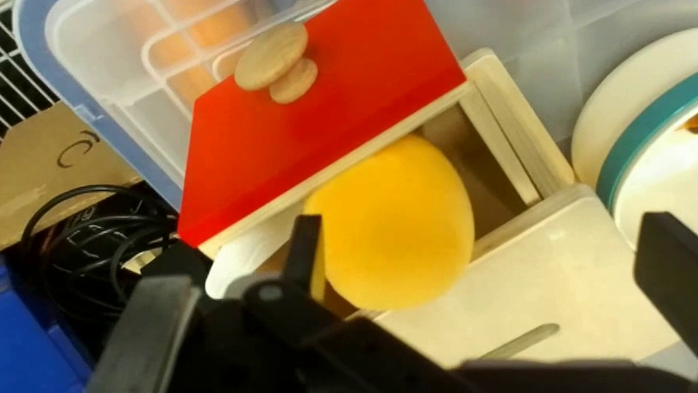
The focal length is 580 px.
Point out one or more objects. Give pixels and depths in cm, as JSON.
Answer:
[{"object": "red-fronted wooden drawer", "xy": [341, 89], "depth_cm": 20.7}]

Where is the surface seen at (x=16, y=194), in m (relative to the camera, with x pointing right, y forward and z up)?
(-0.303, 0.545, 0.002)

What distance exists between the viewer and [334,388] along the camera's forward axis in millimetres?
92

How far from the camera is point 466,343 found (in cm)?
25.8

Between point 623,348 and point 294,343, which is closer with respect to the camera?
point 294,343

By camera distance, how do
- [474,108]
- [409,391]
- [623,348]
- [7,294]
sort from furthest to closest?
[7,294] > [623,348] > [474,108] > [409,391]

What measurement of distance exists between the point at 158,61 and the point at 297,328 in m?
0.195

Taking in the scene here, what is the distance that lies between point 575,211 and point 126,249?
39.8cm

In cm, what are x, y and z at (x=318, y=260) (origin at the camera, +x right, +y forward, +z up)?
(-0.7, 13.7, -1.5)

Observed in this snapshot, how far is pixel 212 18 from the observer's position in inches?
10.04

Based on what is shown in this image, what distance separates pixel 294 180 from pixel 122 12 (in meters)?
0.116

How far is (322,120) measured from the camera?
0.662 feet

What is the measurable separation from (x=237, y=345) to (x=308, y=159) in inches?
3.64

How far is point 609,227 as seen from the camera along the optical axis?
0.220 m

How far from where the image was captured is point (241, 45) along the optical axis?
266 mm

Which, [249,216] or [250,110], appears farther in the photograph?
[250,110]

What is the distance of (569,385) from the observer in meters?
0.093

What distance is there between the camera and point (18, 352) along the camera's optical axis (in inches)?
18.11
